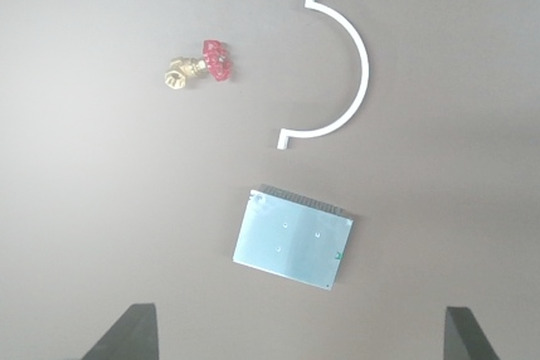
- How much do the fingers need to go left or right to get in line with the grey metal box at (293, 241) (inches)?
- Best guess: 1.5 inches left.
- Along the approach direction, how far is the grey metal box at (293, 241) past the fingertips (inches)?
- 17.1 inches from the fingertips.
